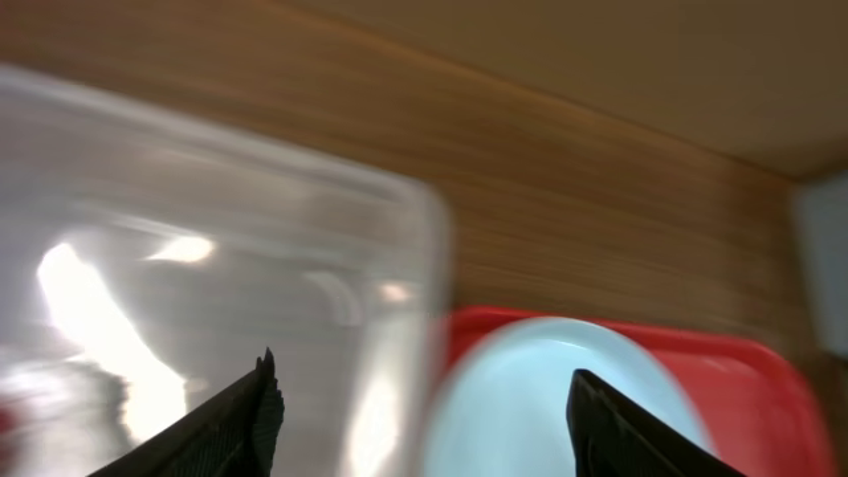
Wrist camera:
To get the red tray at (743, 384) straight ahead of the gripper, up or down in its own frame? down
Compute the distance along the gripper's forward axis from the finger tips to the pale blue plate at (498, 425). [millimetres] 109 mm
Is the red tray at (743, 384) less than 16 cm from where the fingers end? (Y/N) N
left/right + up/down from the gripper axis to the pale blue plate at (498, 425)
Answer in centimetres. right by 4.5 cm; down by 13.8 cm
